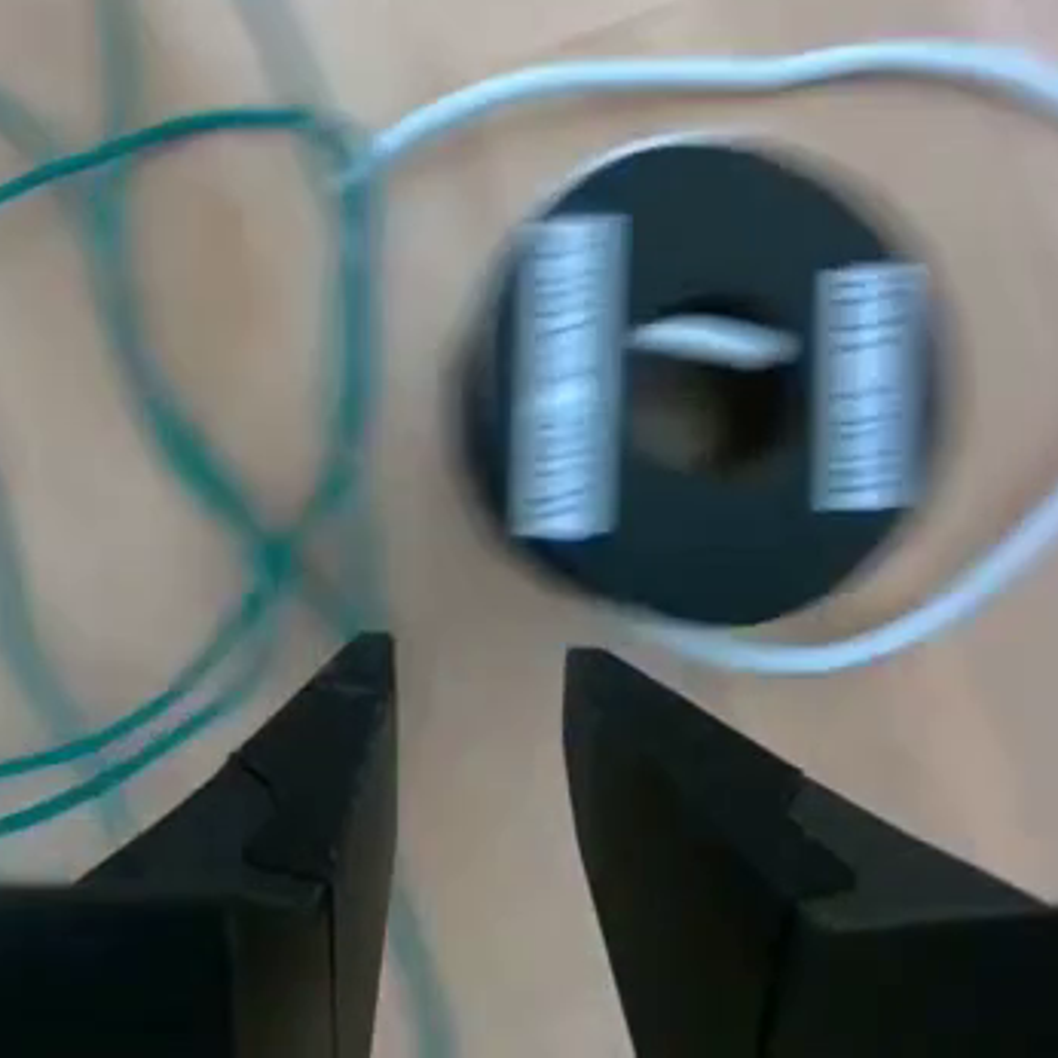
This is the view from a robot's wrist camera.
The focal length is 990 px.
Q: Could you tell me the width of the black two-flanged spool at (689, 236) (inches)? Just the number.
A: 2.6
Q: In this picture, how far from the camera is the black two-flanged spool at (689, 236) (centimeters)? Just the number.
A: 13.7
